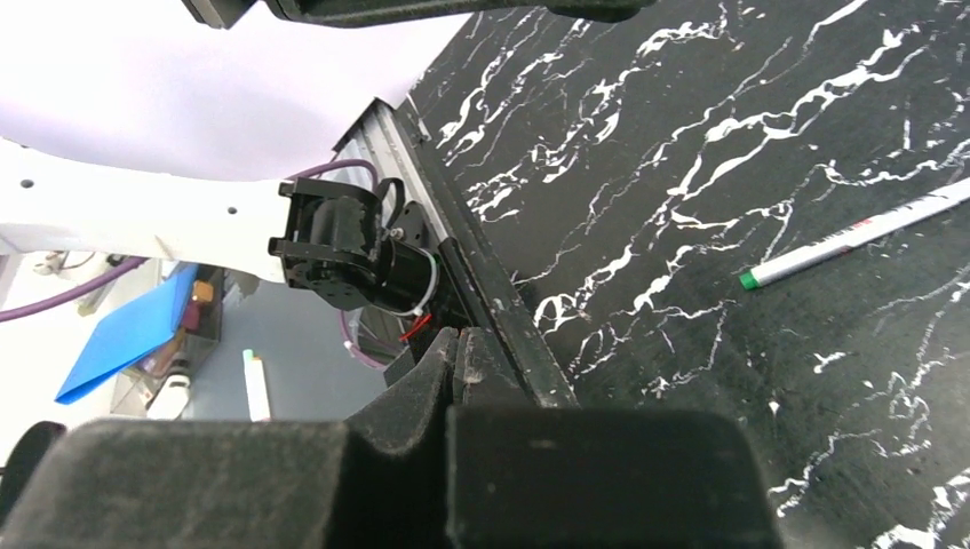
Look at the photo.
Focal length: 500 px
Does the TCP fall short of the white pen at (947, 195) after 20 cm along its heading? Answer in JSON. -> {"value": false}
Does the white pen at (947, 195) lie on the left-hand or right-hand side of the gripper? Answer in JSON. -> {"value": "right"}
